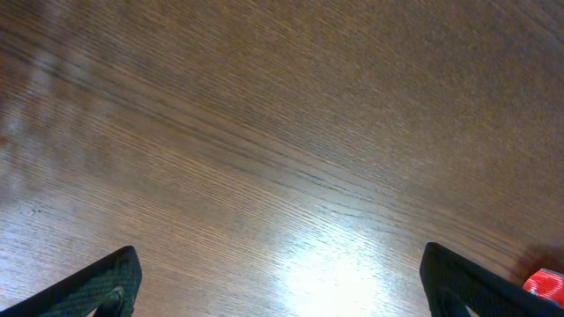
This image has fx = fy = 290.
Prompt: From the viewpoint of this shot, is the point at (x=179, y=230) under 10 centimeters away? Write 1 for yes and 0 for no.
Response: 0

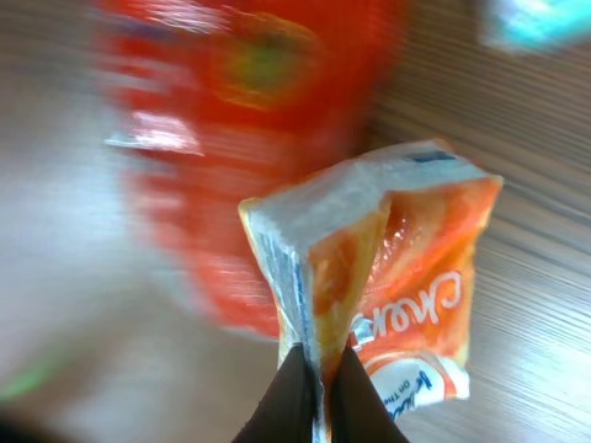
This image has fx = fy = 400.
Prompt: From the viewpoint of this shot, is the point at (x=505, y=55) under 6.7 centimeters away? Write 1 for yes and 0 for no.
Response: 0

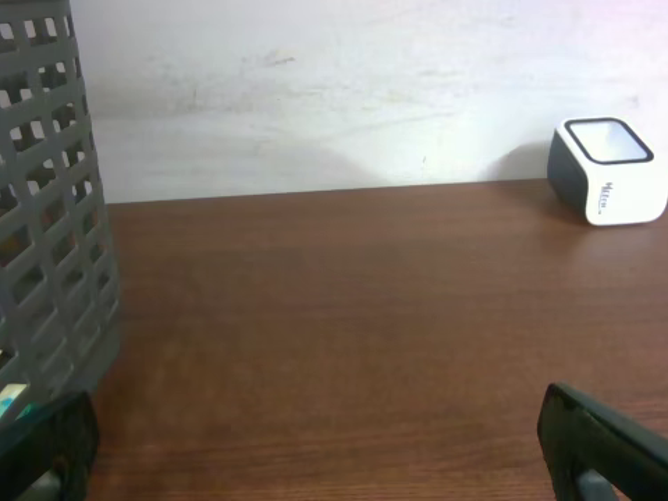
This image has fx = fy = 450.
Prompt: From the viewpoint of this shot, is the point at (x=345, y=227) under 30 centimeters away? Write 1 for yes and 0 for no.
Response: 0

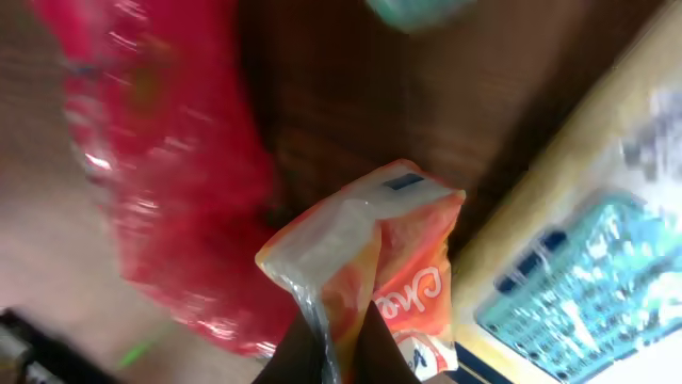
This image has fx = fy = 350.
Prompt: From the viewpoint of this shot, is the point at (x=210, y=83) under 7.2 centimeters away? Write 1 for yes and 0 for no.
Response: 0

